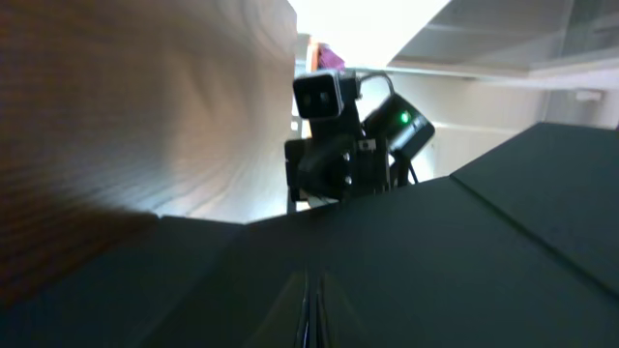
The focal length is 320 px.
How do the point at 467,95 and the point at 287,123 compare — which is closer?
the point at 287,123

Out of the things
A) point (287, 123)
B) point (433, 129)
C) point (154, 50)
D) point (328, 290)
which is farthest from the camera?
point (287, 123)

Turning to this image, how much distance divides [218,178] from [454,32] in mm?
2099

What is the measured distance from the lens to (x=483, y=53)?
203.8 cm

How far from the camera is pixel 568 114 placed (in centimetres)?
260.8

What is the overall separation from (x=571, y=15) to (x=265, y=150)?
2223 mm

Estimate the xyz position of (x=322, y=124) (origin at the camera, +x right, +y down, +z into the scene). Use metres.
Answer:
(0.010, -0.049, 0.306)

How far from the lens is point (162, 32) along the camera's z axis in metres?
0.271

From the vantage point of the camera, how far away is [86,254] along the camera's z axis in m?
0.213

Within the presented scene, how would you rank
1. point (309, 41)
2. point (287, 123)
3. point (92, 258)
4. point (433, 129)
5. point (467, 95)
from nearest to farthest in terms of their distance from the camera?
point (92, 258) → point (433, 129) → point (287, 123) → point (309, 41) → point (467, 95)

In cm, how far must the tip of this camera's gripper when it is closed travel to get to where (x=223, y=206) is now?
38.9

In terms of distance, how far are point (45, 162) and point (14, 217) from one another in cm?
3.2

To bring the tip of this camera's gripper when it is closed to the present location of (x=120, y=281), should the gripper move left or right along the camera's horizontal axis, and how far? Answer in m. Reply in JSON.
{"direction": "left", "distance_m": 0.109}

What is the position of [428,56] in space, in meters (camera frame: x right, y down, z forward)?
(0.775, -0.784, 2.077)

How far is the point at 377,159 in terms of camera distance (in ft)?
0.980

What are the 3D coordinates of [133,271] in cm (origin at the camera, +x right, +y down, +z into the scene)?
(-11.0, 6.0, 19.2)

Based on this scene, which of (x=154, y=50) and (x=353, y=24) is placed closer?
(x=154, y=50)

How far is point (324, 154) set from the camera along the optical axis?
25.9 cm

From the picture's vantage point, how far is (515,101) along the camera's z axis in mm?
2962

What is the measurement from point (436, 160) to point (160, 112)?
328.8cm

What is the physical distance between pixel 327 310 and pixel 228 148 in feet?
1.357

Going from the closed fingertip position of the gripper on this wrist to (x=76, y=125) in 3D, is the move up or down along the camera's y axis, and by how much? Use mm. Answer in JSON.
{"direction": "up", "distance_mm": 65}

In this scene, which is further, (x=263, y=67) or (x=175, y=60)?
(x=263, y=67)

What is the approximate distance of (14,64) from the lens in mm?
156

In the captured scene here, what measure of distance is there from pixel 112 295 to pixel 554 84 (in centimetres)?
301.6

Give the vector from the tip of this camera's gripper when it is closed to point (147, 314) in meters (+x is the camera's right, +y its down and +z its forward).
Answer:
(-0.077, 0.032, 0.051)

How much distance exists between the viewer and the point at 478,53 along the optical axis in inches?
80.34
